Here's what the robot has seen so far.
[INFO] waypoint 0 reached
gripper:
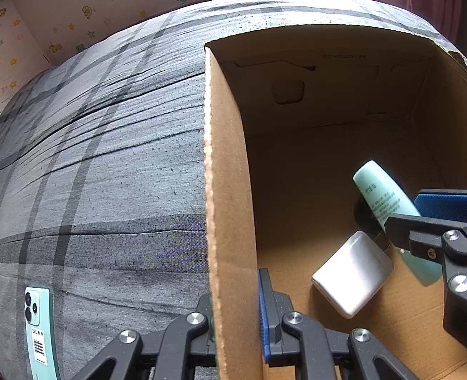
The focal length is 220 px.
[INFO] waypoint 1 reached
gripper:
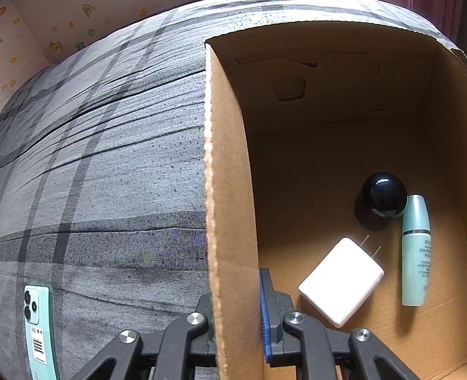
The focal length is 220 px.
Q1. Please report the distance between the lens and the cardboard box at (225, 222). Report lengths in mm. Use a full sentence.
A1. The cardboard box at (225, 222) appears at a camera distance of 81 millimetres.

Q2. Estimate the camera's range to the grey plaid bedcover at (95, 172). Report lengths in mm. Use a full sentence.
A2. Looking through the camera, the grey plaid bedcover at (95, 172) is about 258 millimetres away.

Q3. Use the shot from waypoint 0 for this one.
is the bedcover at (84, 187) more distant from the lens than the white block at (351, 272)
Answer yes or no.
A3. yes

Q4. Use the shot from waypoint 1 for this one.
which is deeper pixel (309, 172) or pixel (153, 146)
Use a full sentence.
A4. From the camera's viewpoint, the farther of pixel (309, 172) and pixel (153, 146) is pixel (153, 146).

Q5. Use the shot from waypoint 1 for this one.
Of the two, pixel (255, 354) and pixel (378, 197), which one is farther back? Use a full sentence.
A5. In terms of distance to the camera, between pixel (255, 354) and pixel (378, 197) the larger belongs to pixel (378, 197).

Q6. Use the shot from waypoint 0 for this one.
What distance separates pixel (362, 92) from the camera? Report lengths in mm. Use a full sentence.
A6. Relative to the camera, pixel (362, 92) sits at a depth of 178 millimetres.

